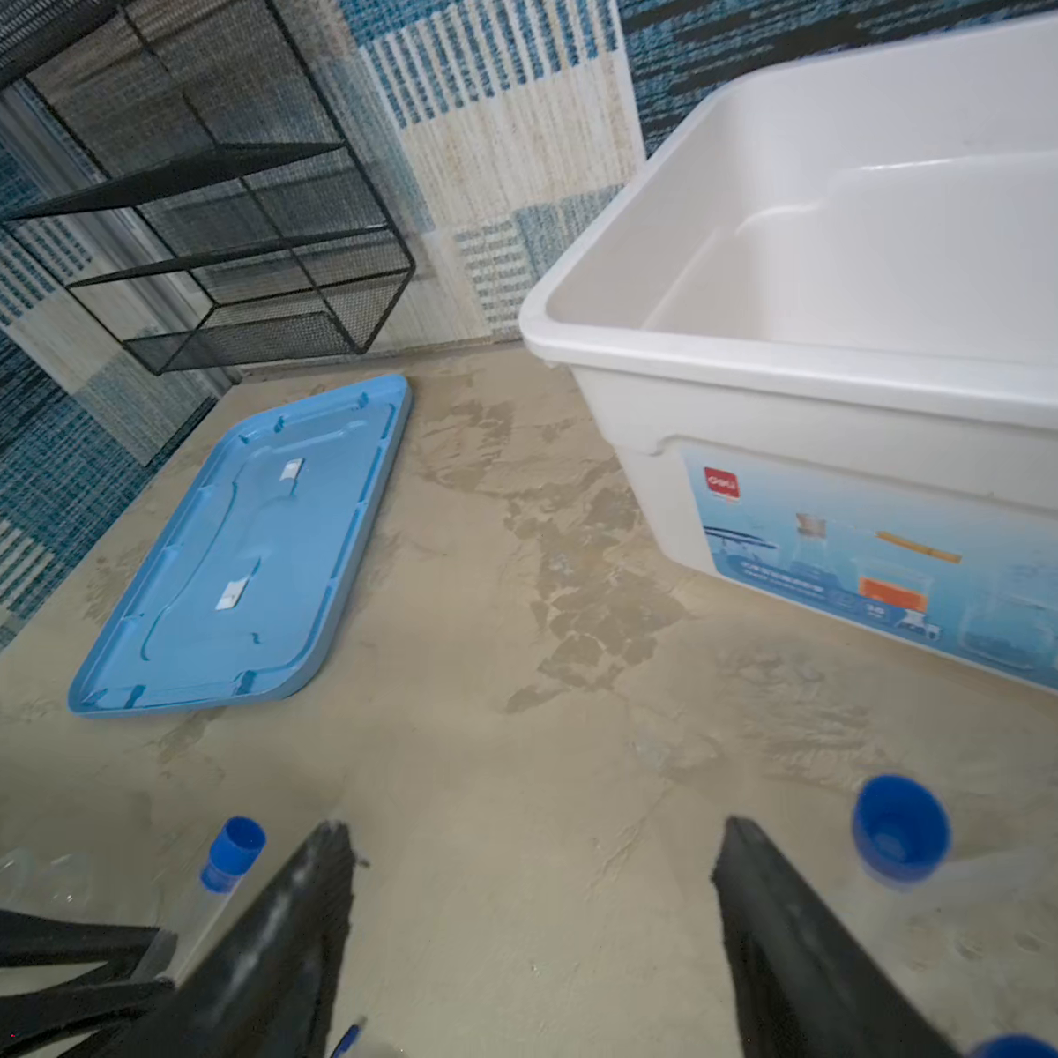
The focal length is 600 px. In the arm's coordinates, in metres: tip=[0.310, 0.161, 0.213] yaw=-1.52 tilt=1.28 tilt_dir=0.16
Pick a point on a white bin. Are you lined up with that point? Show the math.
White bin: at (965, 321)
Going straight down, the gripper lands at: (714, 1040)
Offset right in the image ≈ 0.217 m
Offset up in the image ≈ 0.285 m
Image right, in the arm's axes = (cos(yaw), sin(yaw)) = (cos(-1.52), sin(-1.52)) = (0.051, -0.999)
Image up, in the arm's axes = (-sin(yaw), cos(yaw)) = (0.999, 0.051)
Move = offset right × image right + offset up × image up = 0.217 × (0.051, -0.999) + 0.285 × (0.999, 0.051) = (0.296, -0.202) m
Goal = tip + move = (0.310, 0.161) + (0.296, -0.202) = (0.606, -0.041) m
Distance to move = √(0.296² + (-0.202)²) = 0.358 m
Lined up (within 0.02 m)? 0.358 ≥ 0.02, so no
